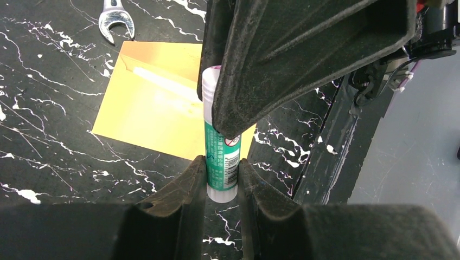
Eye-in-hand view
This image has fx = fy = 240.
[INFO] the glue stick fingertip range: 1.4 inches
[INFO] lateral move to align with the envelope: 4.0 inches left
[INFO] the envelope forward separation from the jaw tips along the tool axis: 5.8 inches
